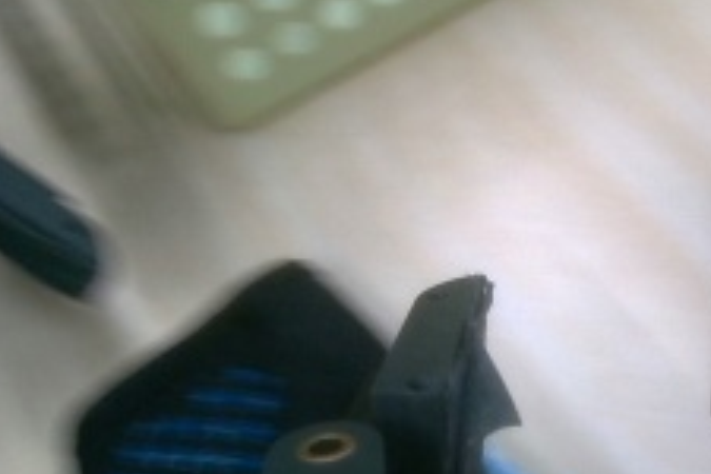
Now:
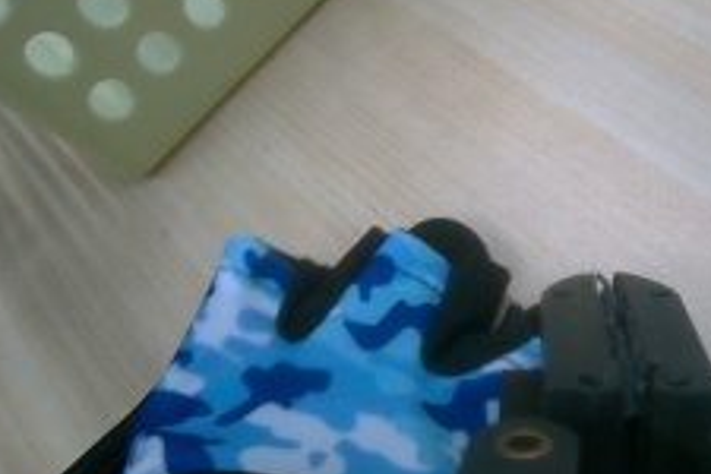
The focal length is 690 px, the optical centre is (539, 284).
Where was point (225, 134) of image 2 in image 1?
[317, 114]
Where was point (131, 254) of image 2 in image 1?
[214, 189]
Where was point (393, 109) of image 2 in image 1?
[466, 134]
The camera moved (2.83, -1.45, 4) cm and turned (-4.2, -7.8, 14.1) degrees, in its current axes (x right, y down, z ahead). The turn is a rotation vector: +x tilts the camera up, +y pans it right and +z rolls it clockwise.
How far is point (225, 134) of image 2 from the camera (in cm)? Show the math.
Match in image 1: (317, 114)
Lens distortion: small
Without the rotation = (317, 114) rotated by (4.2, 7.8, -14.1) degrees = (373, 114)
Disparity in x = 373 - 225 = 148 px
Pixels from centre = 373 - 539 = -166 px
Depth = (focal length · move right - pixels from centre · move ahead) / disparity = (690 · 2.83 - (-166) · 4) / 148 = (1952.7 - (-664)) / 148 = 2616.7 / 148 = 17.7 cm
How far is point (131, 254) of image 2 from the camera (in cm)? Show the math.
Match in image 1: (214, 189)
Lens distortion: small
Without the rotation = (214, 189) rotated by (4.2, 7.8, -14.1) degrees = (301, 211)
Disparity in x = 301 - 131 = 170 px
Pixels from centre = 301 - 539 = -238 px
Depth = (focal length · move right - pixels from centre · move ahead) / disparity = (690 · 2.83 - (-238) · 4) / 170 = (1952.7 - (-952)) / 170 = 2904.7 / 170 = 17.1 cm
